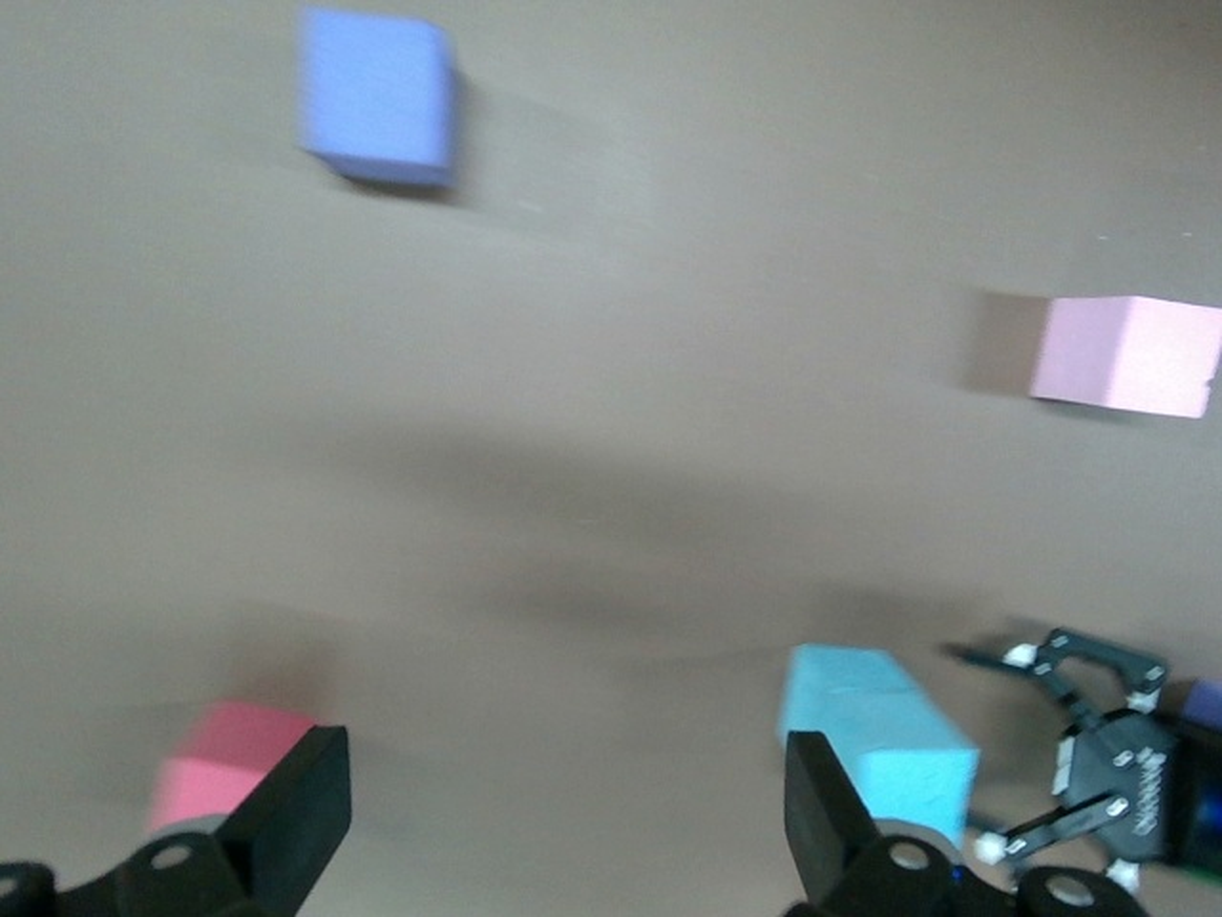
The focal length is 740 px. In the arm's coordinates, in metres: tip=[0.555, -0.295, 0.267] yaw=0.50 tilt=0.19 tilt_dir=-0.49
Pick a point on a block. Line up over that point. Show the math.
Block: pixel (1117, 352)
Spot straight below the gripper: (548, 459)
Gap right in the picture ≈ 0.302 m
Gap up in the picture ≈ 0.058 m
Picture right, in the arm's axes = (cos(yaw), sin(yaw)) = (cos(0.50), sin(0.50)) = (0.878, 0.479)
Picture up, in the arm's axes = (-sin(yaw), cos(yaw)) = (-0.479, 0.878)
Move = gap right × picture right + gap up × picture up = 0.302 × (0.878, 0.479) + 0.058 × (-0.479, 0.878) = (0.237, 0.196) m
New position = tip + move = (0.555, -0.295) + (0.237, 0.196) = (0.792, -0.099) m
Length of the move = √(0.237² + 0.196²) = 0.308 m
Already lined up (within 0.02 m)? 0.308 ≥ 0.02, so no
